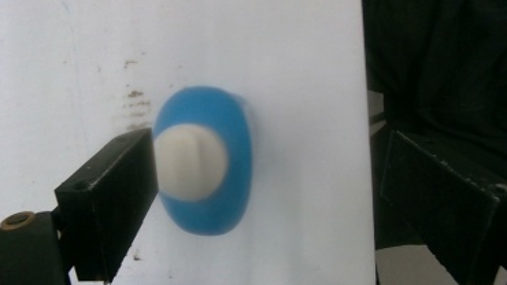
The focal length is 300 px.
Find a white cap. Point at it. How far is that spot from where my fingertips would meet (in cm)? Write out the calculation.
Where the fingertips would meet: at (265, 155), depth ≈ 11.4 cm
White cap: at (191, 162), depth ≈ 11.8 cm
Ahead = object depth − fingertip depth = 11.8 − 11.4 = 0.4 cm
Right of the fingertips ≈ -2.9 cm
Down from the fingertips ≈ 0.3 cm
Distance = √(ahead² + right² + down²) = √(0.4² + (-2.9)² + 0.3²) = 2.9 cm
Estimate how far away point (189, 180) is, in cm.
12.0
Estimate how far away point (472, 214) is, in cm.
6.7
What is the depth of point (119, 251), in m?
0.079
